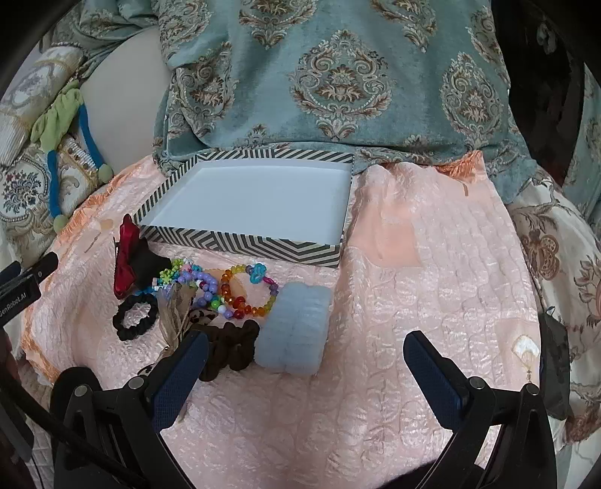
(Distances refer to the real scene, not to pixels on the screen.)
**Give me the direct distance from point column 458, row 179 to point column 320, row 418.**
Roughly 465 mm

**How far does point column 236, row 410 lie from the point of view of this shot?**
Roughly 160 mm

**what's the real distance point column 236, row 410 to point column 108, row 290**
Roughly 259 mm

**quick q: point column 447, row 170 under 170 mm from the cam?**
No

